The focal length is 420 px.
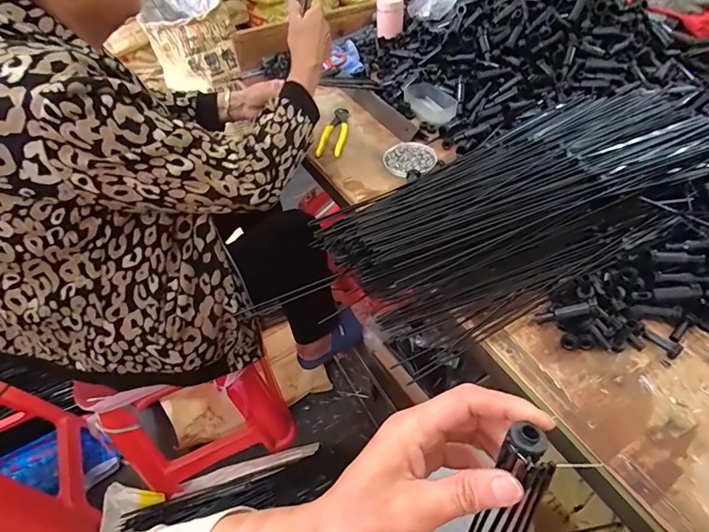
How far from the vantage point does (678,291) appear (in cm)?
46.5

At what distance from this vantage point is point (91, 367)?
677 mm

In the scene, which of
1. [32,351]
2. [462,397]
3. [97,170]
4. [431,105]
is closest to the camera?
[462,397]

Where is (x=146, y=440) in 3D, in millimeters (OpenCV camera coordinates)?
(-481, 405, 966)

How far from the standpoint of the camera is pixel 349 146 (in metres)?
0.780

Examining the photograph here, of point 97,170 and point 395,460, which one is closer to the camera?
point 395,460

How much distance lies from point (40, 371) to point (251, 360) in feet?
2.767

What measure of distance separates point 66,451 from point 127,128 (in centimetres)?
96.7

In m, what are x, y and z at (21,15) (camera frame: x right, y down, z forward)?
(-0.372, -0.279, 0.465)

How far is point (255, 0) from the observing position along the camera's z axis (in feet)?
5.892

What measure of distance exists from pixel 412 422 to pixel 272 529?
11.6cm

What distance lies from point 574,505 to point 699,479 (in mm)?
735

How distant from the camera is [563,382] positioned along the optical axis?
0.443 m

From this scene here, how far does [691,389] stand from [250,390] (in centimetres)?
89.5

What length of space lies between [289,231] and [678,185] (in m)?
0.592

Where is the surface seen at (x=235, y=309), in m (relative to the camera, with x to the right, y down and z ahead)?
(-0.211, 0.078, 0.739)

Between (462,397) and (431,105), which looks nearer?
(462,397)

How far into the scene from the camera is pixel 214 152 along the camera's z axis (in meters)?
0.558

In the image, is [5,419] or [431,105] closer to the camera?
[431,105]

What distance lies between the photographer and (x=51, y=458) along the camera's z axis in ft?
3.771

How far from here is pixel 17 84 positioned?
43.5 centimetres

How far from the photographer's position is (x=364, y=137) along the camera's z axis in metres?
0.804

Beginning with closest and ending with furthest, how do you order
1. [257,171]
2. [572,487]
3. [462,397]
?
[462,397] → [257,171] → [572,487]
